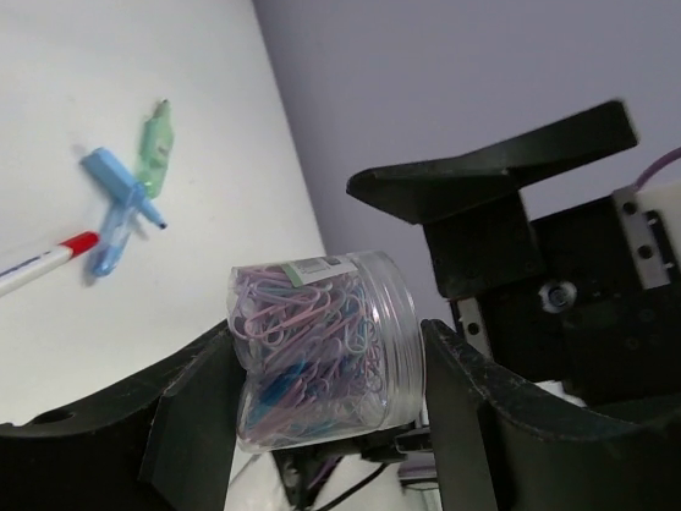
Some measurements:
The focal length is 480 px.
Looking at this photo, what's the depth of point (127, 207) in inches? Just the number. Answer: 14.9
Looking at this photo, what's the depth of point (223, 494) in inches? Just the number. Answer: 4.6
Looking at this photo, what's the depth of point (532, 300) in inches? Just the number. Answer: 8.7
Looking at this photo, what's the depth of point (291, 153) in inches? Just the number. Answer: 29.8
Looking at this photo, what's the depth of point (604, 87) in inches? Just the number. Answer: 27.0
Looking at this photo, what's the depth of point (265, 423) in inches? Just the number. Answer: 4.9
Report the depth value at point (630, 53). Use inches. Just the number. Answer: 26.3
